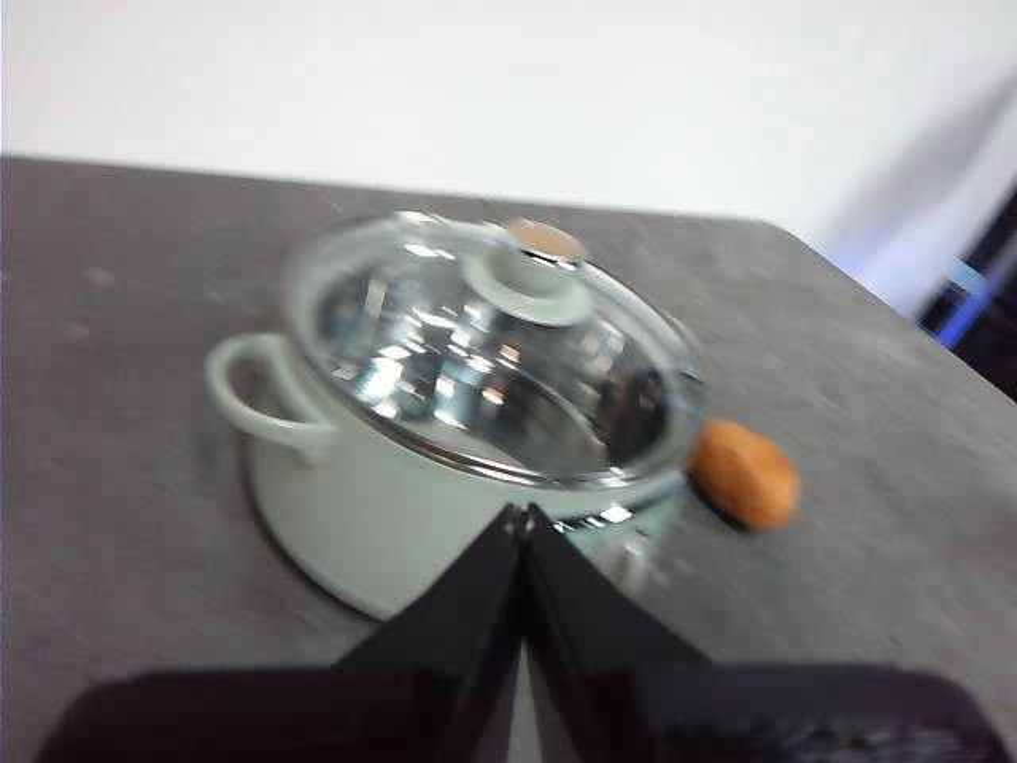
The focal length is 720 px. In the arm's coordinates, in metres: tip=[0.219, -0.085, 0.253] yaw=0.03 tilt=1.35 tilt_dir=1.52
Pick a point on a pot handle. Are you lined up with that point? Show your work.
Pot handle: at (312, 436)
Where the gripper would land if lowered straight down: below the picture
Error right in the picture ≈ -0.057 m
Error up in the picture ≈ 0.154 m
Picture right, in the arm's axes = (cos(yaw), sin(yaw)) = (cos(0.03), sin(0.03)) = (1.000, 0.030)
Picture up, in the arm's axes = (-sin(yaw), cos(yaw)) = (-0.030, 1.000)
Move = error right * picture right + error up * picture up = -0.057 * (1.000, 0.030) + 0.154 * (-0.030, 1.000) = (-0.062, 0.152) m
Goal = tip + move = (0.219, -0.085) + (-0.062, 0.152) = (0.157, 0.067) m
Length of the move = sqrt((-0.062)^2 + 0.152^2) = 0.164 m
Lined up (within 0.02 m)? 0.164 >= 0.02, so no
